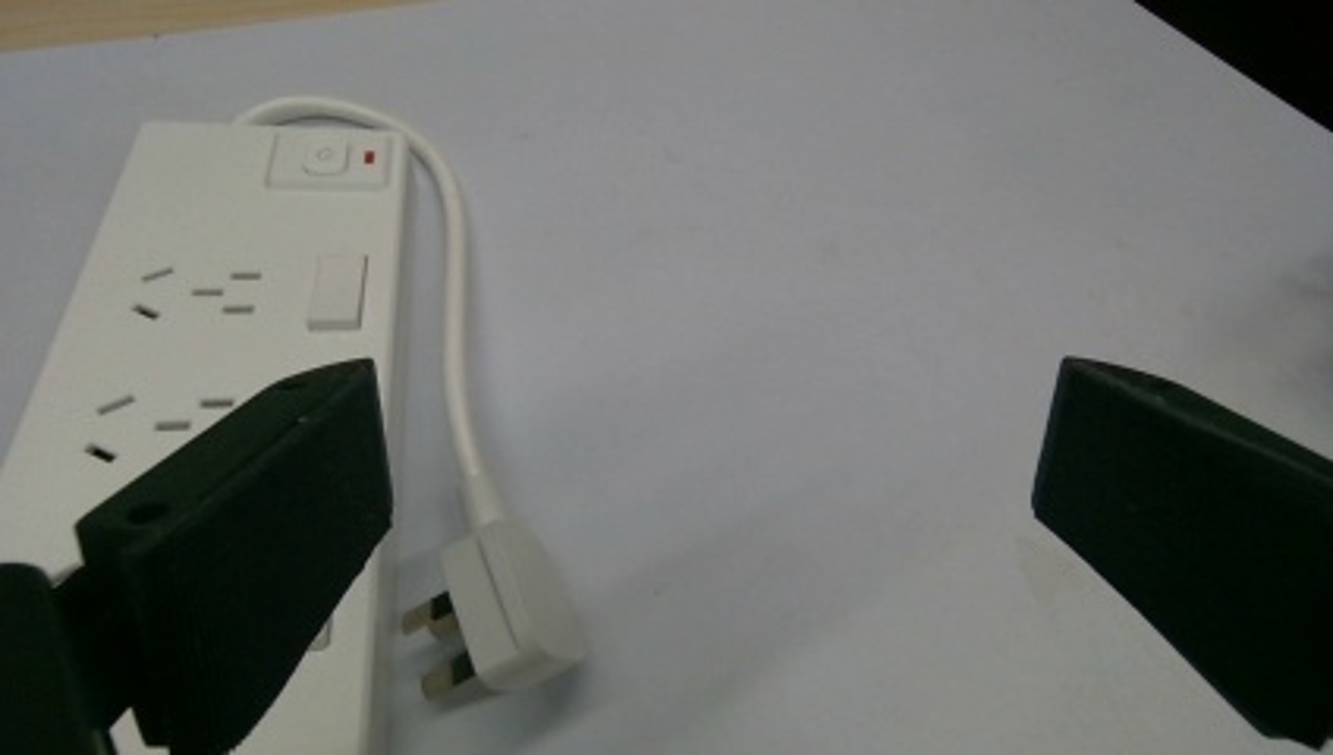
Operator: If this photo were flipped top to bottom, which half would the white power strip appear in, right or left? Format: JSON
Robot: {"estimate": "left"}
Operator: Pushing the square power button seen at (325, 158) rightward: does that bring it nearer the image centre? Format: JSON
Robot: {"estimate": "yes"}
